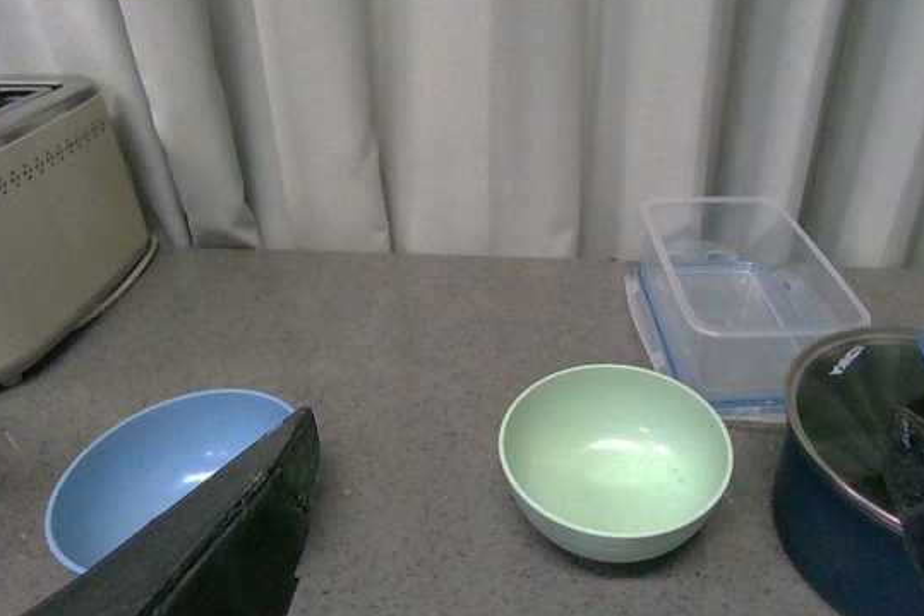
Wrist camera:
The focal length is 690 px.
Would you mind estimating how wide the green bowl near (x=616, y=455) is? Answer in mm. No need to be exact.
128 mm
